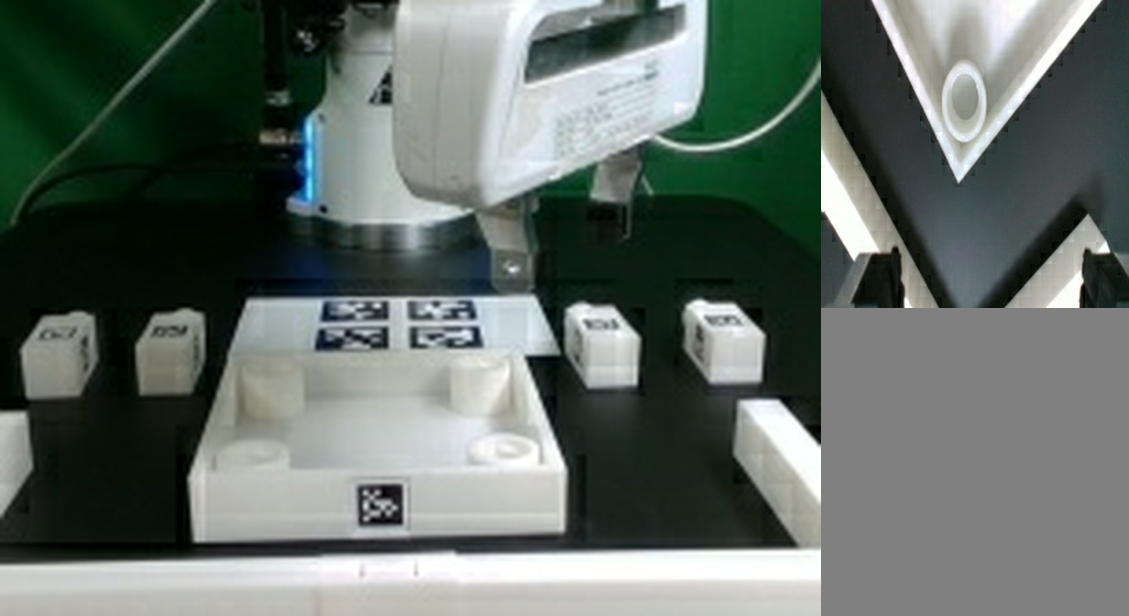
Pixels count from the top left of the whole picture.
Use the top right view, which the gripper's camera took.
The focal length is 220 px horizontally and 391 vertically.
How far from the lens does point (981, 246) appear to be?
0.20 m

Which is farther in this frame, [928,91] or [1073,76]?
[1073,76]

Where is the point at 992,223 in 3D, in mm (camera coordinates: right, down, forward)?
(14, 37, 201)

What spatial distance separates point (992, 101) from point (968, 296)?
110 millimetres

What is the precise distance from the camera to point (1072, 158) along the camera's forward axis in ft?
0.65

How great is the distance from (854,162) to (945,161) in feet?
0.25

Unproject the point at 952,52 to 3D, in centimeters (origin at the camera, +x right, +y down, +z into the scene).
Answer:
(-2.0, -4.5, 17.7)

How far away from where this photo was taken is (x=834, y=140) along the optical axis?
0.17m

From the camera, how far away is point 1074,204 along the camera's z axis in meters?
0.20

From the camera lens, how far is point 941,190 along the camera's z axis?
195 mm

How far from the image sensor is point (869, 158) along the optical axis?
0.19 m

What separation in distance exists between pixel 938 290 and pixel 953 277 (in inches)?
0.68

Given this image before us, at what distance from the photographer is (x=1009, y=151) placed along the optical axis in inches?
7.61

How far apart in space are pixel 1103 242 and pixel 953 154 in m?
0.14

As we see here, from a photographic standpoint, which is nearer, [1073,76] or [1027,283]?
[1073,76]

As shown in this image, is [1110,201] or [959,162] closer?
[959,162]

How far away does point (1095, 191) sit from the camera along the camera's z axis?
0.667 ft
